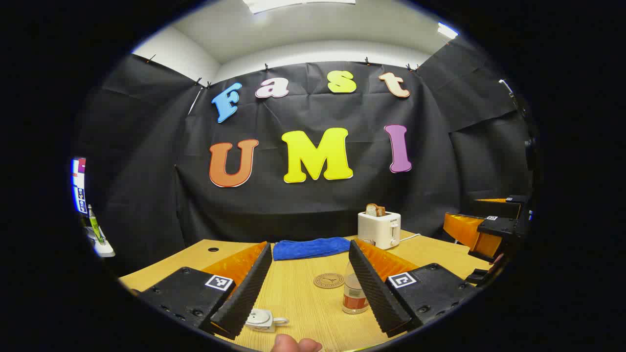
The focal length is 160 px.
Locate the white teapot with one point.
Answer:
(262, 319)

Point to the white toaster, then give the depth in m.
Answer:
(379, 229), 0.499 m

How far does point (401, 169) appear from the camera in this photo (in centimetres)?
71.2

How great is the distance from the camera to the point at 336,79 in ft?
2.58

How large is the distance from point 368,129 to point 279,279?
84.8 cm

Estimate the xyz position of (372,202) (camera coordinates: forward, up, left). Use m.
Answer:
(0.714, -0.131, -0.302)

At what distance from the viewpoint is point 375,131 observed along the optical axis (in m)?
0.75

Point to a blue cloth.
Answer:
(305, 247)

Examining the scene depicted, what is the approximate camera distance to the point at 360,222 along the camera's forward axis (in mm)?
630

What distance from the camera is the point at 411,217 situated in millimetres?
705

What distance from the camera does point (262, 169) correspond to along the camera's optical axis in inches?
29.34

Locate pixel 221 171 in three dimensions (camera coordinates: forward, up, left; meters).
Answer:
(0.749, 0.041, 0.481)

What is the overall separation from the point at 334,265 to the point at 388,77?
1.26m

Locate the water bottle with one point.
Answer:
(354, 293)

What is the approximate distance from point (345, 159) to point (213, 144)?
74.7cm

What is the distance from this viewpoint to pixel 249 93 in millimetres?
806

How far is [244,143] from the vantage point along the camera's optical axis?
0.77 meters

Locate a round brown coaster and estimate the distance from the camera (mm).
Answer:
(328, 280), 344 mm

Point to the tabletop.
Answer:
(303,298)

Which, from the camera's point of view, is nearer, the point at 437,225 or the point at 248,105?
the point at 437,225

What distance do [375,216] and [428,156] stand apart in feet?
1.71
